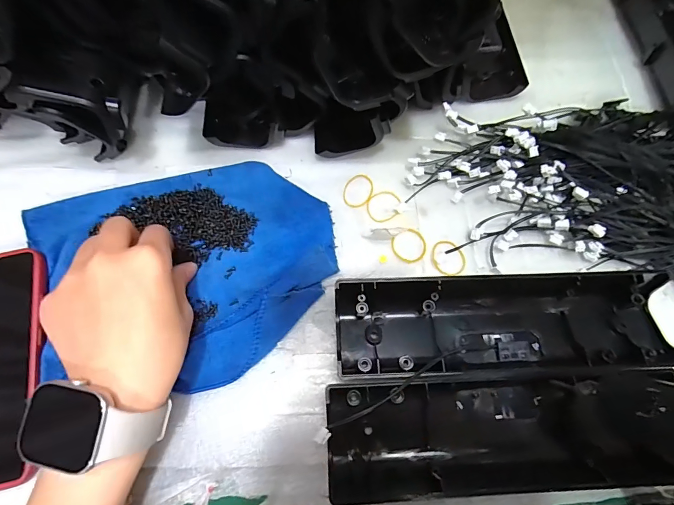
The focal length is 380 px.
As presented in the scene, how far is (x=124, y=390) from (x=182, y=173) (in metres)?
0.198

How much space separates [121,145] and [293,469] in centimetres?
29.6

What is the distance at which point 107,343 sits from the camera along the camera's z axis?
206 mm

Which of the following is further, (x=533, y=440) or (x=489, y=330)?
(x=489, y=330)

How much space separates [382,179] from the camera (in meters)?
0.340

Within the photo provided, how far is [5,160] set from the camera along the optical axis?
0.341 m

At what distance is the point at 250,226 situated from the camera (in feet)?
1.039

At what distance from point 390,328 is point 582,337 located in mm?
146

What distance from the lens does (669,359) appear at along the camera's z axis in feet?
0.896

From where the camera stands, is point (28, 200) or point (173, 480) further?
point (28, 200)

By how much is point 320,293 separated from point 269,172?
0.113 metres

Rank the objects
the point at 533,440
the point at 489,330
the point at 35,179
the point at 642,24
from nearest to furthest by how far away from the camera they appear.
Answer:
the point at 533,440 → the point at 489,330 → the point at 35,179 → the point at 642,24

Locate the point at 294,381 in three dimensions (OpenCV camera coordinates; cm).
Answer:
(-3.2, 9.5, 28.1)

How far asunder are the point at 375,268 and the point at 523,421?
15.2 centimetres

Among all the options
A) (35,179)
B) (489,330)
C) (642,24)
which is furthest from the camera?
(642,24)

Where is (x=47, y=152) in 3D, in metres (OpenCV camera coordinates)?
(-0.261, -0.090, 0.343)

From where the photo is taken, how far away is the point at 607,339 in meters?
0.287

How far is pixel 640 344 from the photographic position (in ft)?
0.928

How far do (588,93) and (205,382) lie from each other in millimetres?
441

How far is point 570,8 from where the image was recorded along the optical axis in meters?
0.411

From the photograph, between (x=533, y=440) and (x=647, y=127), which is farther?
(x=647, y=127)

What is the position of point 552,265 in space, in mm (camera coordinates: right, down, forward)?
(177, 11, 313)

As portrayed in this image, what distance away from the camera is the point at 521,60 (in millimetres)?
366
